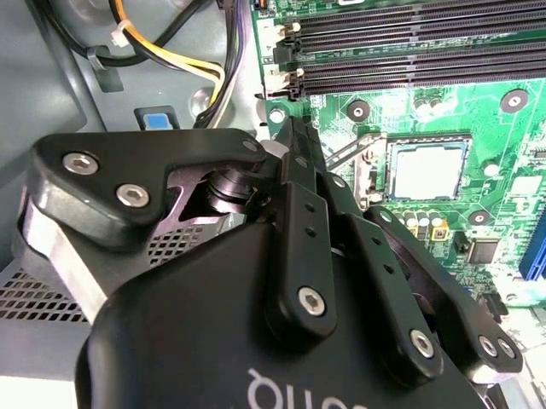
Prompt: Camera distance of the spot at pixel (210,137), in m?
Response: 0.111 m

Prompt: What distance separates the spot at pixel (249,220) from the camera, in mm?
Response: 118 mm

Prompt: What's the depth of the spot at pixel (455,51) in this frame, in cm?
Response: 15.1 cm

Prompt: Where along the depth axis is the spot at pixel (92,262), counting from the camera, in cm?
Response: 6.8 cm

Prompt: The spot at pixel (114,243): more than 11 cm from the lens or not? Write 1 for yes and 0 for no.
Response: 0

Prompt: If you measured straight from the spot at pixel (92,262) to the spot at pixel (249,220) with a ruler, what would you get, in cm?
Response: 5.8 cm

